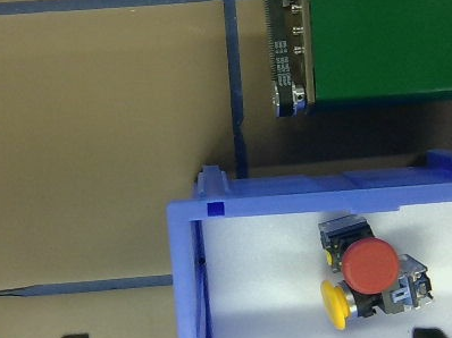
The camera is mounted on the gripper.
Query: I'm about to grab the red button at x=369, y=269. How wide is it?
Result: I'd estimate 0.037 metres.
